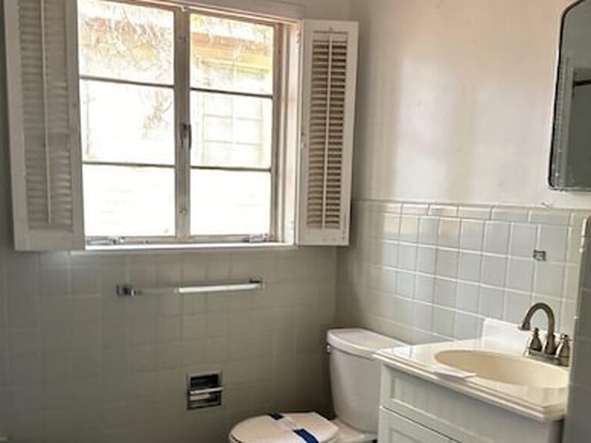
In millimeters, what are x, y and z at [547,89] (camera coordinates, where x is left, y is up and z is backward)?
(-854, 449, -2014)

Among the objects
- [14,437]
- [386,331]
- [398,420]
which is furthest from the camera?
[386,331]

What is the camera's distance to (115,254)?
7.88 ft

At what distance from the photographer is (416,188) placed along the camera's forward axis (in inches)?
100.0

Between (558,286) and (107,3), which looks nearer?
(558,286)

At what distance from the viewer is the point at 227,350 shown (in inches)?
106

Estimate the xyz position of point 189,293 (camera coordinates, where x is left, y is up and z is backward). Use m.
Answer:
(0.48, -0.32, -2.57)

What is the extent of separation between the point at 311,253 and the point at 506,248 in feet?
3.37

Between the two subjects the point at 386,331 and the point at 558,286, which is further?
the point at 386,331

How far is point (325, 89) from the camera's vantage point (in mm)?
2747

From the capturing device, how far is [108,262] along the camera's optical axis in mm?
2395

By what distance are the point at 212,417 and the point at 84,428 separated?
23.0 inches

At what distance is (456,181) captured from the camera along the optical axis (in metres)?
2.35

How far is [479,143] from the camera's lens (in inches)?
88.9

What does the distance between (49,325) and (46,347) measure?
0.10m

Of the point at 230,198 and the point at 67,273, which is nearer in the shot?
the point at 67,273

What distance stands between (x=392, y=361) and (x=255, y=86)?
1525mm

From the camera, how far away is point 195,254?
258 cm

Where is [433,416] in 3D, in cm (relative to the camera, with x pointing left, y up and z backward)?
(-42, -60, -178)

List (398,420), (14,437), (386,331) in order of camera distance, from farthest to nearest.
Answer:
(386,331), (14,437), (398,420)

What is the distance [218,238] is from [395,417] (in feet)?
4.02

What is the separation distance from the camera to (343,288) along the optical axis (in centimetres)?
295

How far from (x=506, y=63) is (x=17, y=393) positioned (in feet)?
7.46
